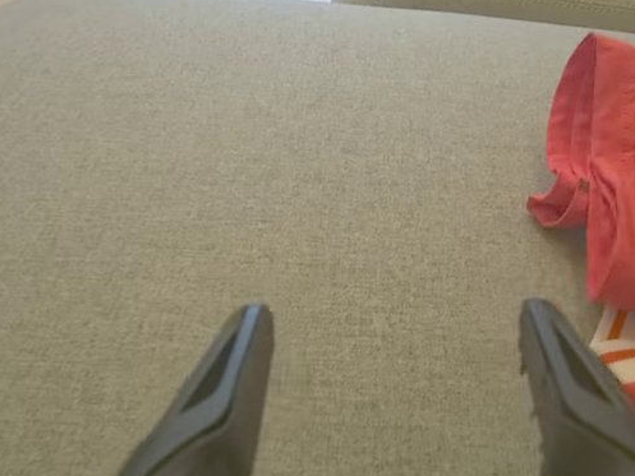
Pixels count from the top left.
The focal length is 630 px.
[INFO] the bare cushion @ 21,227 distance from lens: 24.2 centimetres.
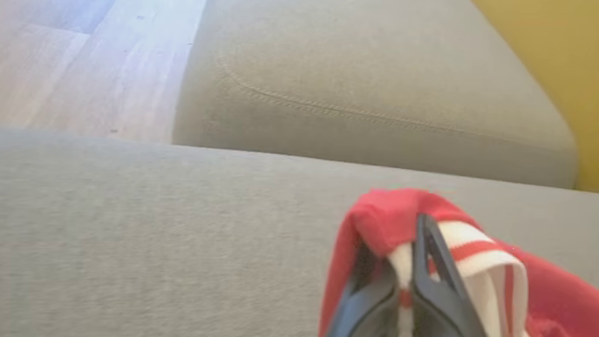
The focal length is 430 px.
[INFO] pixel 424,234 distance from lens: 8.9 centimetres.
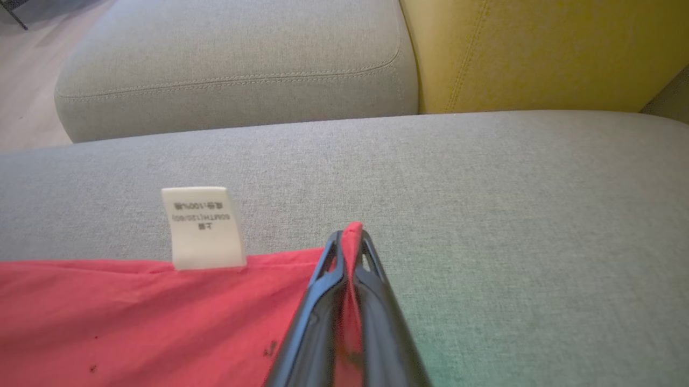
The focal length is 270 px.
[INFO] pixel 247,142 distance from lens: 23.1 centimetres.
